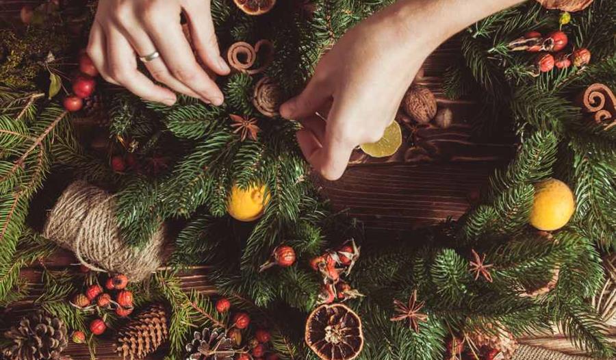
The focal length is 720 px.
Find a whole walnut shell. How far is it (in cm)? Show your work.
Position in the image: (419, 104)
Endpoints: (411, 86), (428, 122)
Span in pixels = sqrt((428 - 411)^2 + (122 - 86)^2) = 40 px
Real span: about 4.3 cm
Distance = focal length * real span / span in pixels = 720 * 4.3 / 40 = 77.4 cm
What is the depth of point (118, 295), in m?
0.791
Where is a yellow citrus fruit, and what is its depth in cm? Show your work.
Position in the image: (552, 205)
Endpoints: (545, 230), (559, 180)
Span in pixels = sqrt((559 - 545)^2 + (230 - 180)^2) = 52 px
Real span: about 5.0 cm
Distance = focal length * real span / span in pixels = 720 * 5.0 / 52 = 69.2 cm
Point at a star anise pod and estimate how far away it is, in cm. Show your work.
Position in the image: (410, 312)
Endpoints: (397, 300), (419, 322)
Span in pixels = sqrt((419 - 397)^2 + (322 - 300)^2) = 31 px
Real span: about 3.0 cm
Distance = focal length * real span / span in pixels = 720 * 3.0 / 31 = 69.7 cm
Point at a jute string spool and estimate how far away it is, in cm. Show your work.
Position in the image: (100, 234)
Endpoints: (55, 204), (155, 270)
Span in pixels = sqrt((155 - 55)^2 + (270 - 204)^2) = 120 px
Real span: about 12.1 cm
Distance = focal length * real span / span in pixels = 720 * 12.1 / 120 = 72.6 cm
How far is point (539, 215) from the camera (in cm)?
70.1
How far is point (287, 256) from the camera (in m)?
0.700
